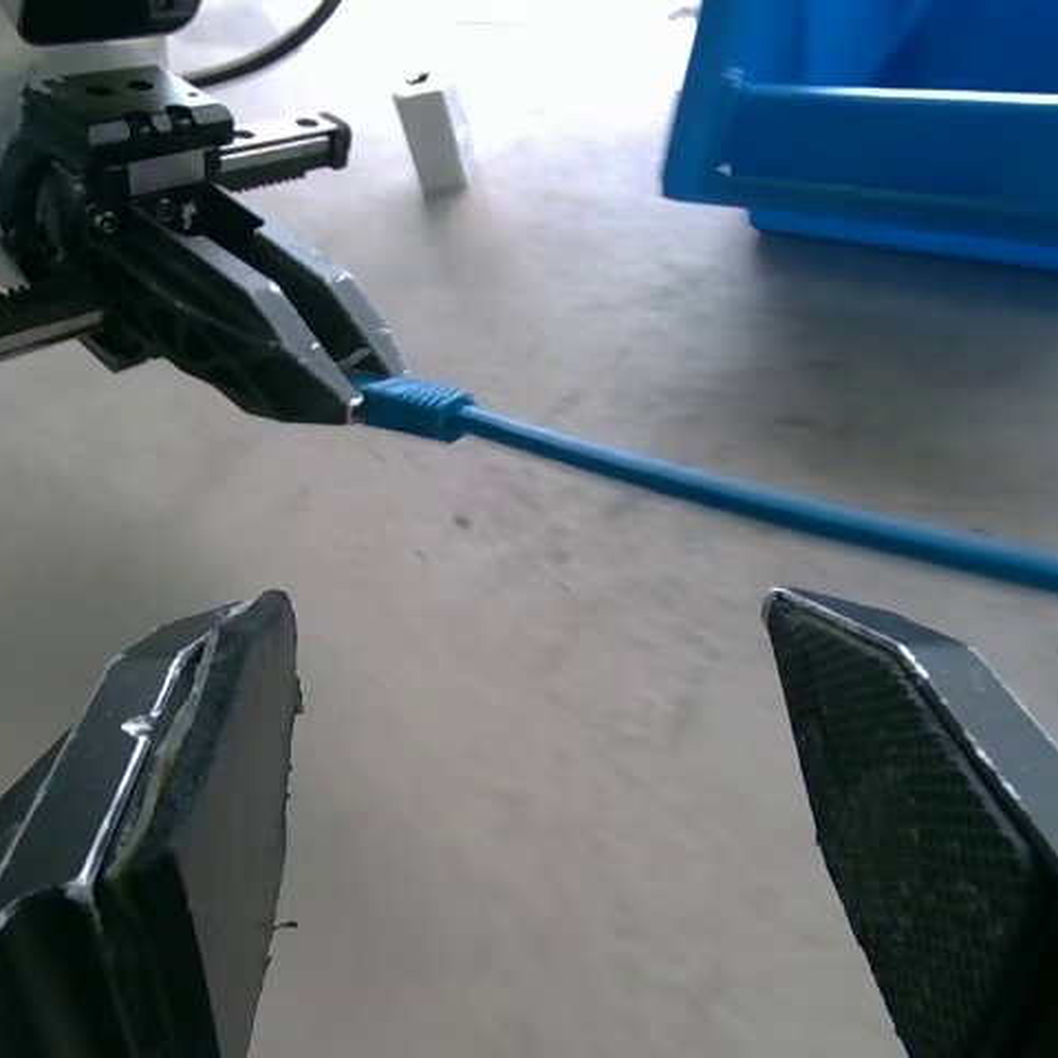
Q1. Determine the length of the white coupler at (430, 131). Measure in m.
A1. The overall length of the white coupler at (430, 131) works out to 0.040 metres.

